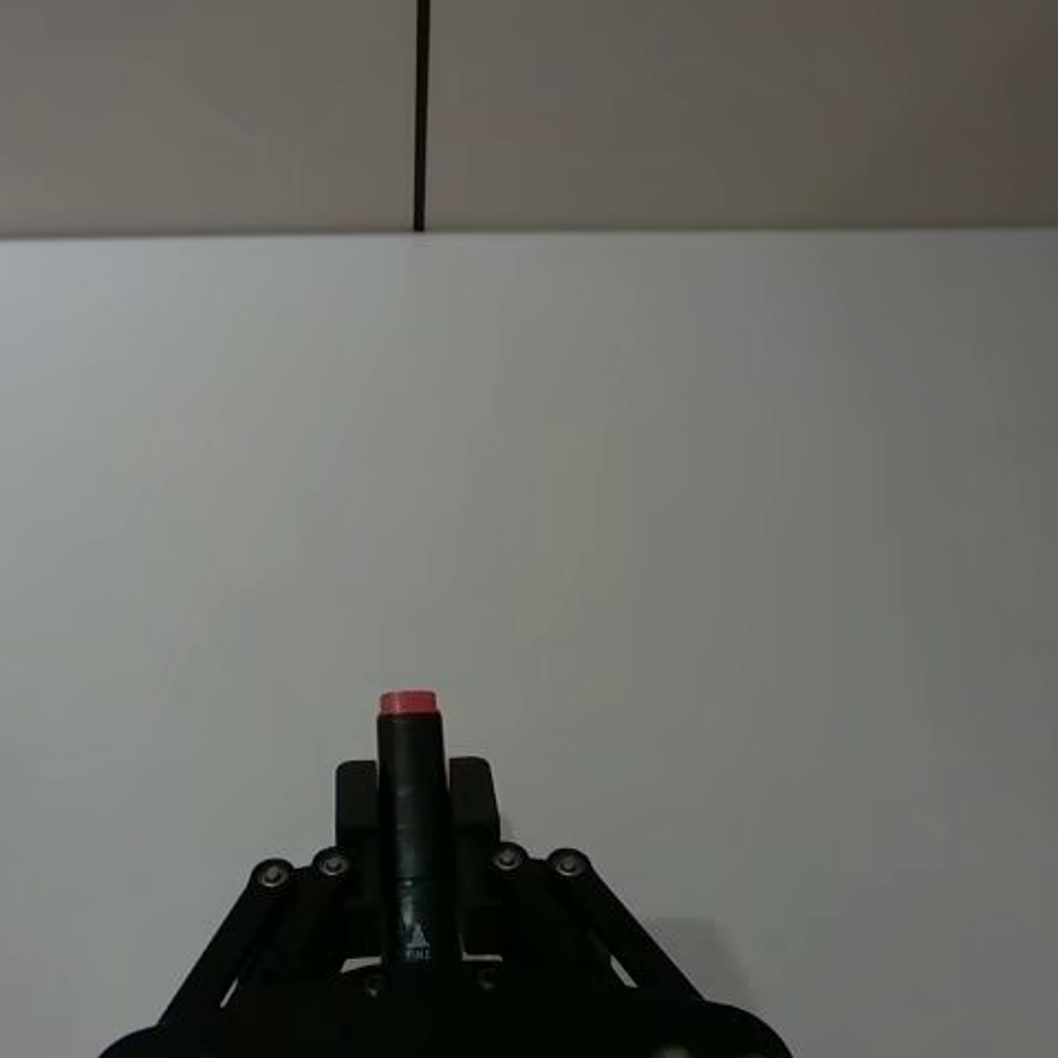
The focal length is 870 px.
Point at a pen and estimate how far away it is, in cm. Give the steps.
Pixel: (411, 816)
Edges: (381, 829), (449, 826)
Apparent size = sqrt((449 - 381)^2 + (829 - 826)^2) = 68 px
True size ≈ 1.2 cm
Depth = focal length * true size / apparent size = 870 * 1.2 / 68 = 15.4 cm
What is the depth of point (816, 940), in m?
0.240
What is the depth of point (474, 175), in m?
0.391
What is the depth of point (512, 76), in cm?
35.6
